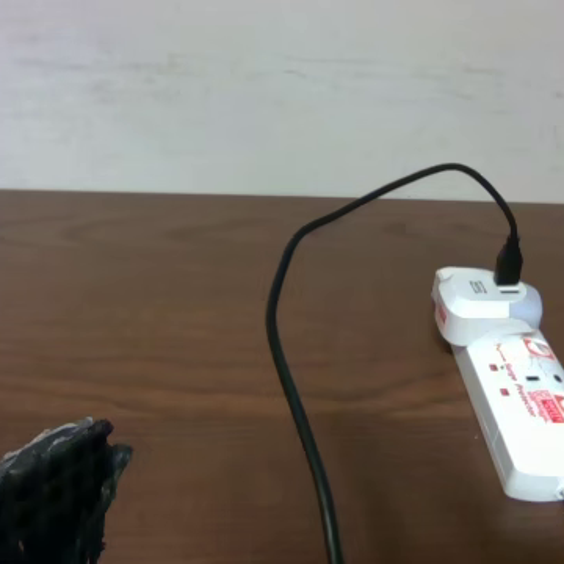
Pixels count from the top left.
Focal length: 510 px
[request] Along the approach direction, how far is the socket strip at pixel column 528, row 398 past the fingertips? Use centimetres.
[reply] approximately 17 cm
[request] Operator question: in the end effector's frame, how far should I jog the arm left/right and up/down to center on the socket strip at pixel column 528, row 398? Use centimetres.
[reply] right: 10 cm; down: 12 cm
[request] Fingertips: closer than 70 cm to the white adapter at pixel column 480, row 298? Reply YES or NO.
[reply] YES
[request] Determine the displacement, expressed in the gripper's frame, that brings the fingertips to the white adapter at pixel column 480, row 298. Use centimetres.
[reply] right: 9 cm; down: 9 cm; forward: 25 cm
